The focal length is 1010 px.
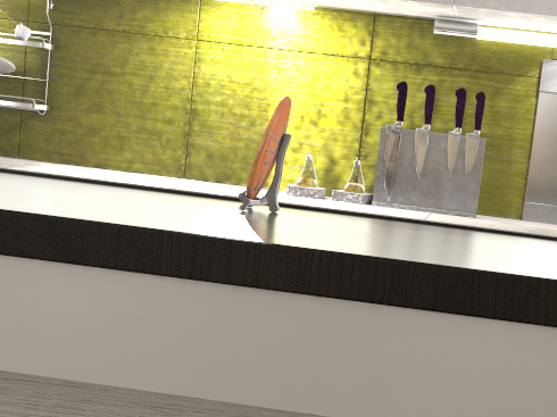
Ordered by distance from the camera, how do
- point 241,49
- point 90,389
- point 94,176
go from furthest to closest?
point 241,49 → point 94,176 → point 90,389

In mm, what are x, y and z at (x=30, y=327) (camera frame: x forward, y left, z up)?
(1253, 298, -145)

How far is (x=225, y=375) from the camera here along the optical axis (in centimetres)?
121

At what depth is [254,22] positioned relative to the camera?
3024 millimetres

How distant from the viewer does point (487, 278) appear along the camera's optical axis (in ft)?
3.71

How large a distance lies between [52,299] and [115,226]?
0.12m

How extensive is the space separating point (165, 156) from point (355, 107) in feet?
1.95

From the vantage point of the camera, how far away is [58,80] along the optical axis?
3156 mm

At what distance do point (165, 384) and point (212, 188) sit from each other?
1619 mm

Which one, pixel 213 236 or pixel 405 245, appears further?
pixel 405 245

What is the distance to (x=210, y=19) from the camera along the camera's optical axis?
120 inches

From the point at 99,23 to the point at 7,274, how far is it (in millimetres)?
1979

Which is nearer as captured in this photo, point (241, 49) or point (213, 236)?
point (213, 236)

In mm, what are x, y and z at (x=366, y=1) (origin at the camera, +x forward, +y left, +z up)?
(2727, -238, 554)

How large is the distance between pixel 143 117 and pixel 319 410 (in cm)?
204

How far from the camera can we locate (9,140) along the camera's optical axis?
3.20m

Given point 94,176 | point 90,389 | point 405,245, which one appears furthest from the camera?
point 94,176

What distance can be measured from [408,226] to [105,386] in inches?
22.3

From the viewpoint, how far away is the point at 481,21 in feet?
9.22

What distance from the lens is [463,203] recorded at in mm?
2777

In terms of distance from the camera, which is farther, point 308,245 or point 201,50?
point 201,50

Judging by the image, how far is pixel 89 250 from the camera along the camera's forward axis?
4.02 feet

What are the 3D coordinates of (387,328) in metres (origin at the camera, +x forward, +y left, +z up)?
(1.16, -0.13, -0.14)
